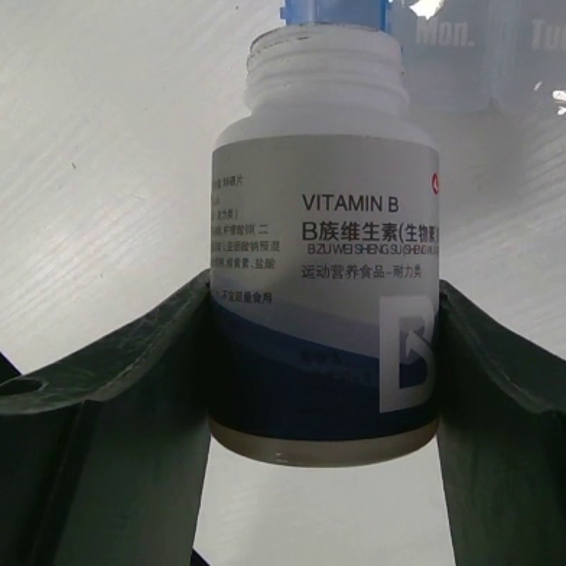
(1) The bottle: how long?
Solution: I'd guess 8.3 centimetres.
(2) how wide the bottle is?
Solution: It measures about 4.6 centimetres.
